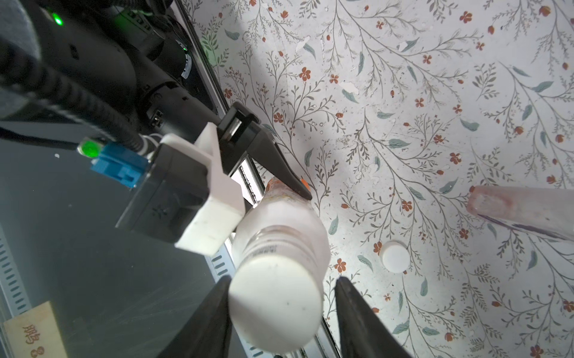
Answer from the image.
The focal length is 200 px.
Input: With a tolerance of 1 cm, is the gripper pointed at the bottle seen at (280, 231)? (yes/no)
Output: No
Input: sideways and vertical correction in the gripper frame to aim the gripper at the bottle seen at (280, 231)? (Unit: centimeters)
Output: It's 0.3 cm left and 2.2 cm up in the gripper's frame.
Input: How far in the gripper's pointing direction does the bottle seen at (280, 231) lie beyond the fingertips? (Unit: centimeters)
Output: Approximately 1.3 cm.
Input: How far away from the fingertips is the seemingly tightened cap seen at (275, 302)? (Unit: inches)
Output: Distance is 0.7 in.
